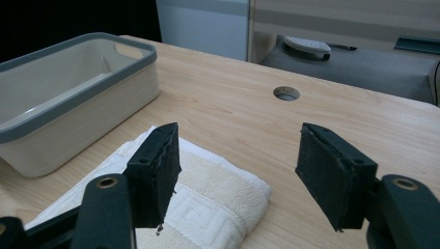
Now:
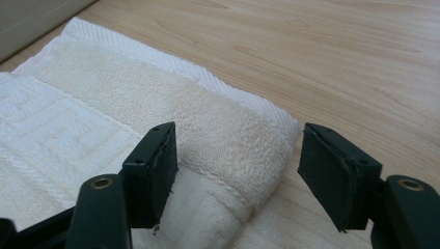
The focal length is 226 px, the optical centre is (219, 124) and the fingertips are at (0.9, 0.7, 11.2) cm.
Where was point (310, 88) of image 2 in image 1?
[280, 167]
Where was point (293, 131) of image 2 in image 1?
[267, 191]
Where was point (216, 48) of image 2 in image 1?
[225, 140]
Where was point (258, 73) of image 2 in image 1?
[251, 157]
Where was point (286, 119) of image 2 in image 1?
[264, 185]
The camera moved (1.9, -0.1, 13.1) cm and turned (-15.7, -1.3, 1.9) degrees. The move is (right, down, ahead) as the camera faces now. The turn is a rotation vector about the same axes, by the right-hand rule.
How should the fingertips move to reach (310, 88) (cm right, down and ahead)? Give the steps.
Same point in image 1: (280, 167)
Lens distortion: small
With the camera's turn undone = (280, 167) rotated by (15.7, 1.3, -1.9) degrees = (285, 102)
Parallax in x = 285 - 310 = -25 px
Pixels from centre = 285 - 219 = 66 px
Depth = (focal length * move right - pixels from centre * move ahead) / parallax = (226 * 1.9 - 66 * 13.1) / (-25) = (429.4 - 864.6) / (-25) = -435.2 / (-25) = 17.4 cm
Right of the camera = (x - centre x) * depth / focal length = (310 - 219) * 17.4 / 226 = 7.0 cm
Down from the camera = (y - centre y) * depth / focal length = (88 - 124) * 17.4 / 226 = -2.8 cm
From the fingertips = (right, down, depth) - fingertips = (7.0, -2.8, 17.4) - (0.9, 0.7, 11.2) = (6.1, -3.5, 6.2) cm
Would closing now pinch that exact spot? no
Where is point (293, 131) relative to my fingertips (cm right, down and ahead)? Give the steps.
Same point in image 1: (267, 191)
Lens distortion: small
With the camera's turn undone = (267, 191) rotated by (15.7, 1.3, -1.9) degrees = (271, 126)
Parallax in x = 271 - 293 = -22 px
Pixels from centre = 271 - 219 = 52 px
Depth = (focal length * move right - pixels from centre * move ahead) / parallax = (226 * 1.9 - 52 * 13.1) / (-22) = (429.4 - 681.2) / (-22) = -251.8 / (-22) = 11.4 cm
Right of the camera = (x - centre x) * depth / focal length = (293 - 219) * 11.4 / 226 = 3.7 cm
Down from the camera = (y - centre y) * depth / focal length = (131 - 124) * 11.4 / 226 = 0.4 cm
From the fingertips = (right, down, depth) - fingertips = (3.7, 0.4, 11.4) - (0.9, 0.7, 11.2) = (2.8, -0.3, 0.2) cm
Would closing now pinch that exact spot? maybe
